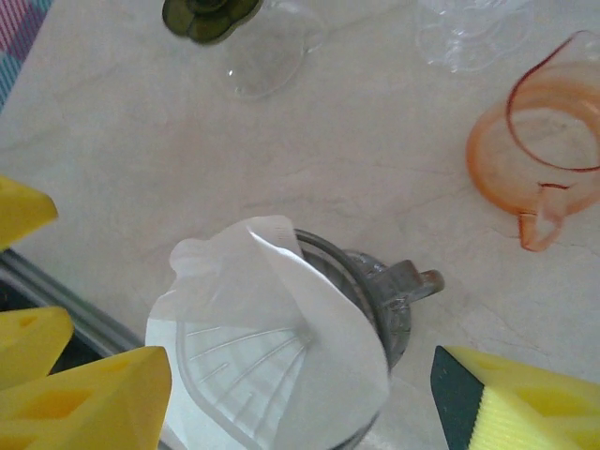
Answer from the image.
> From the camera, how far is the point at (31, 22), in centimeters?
It's roughly 57.5cm from the lens.
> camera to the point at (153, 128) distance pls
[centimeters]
Roughly 42.7cm.
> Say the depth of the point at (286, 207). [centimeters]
The depth is 35.7cm.
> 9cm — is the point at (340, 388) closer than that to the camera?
no
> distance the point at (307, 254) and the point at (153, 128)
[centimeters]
Just about 32.8cm.
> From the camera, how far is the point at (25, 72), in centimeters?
Close to 51.8cm.
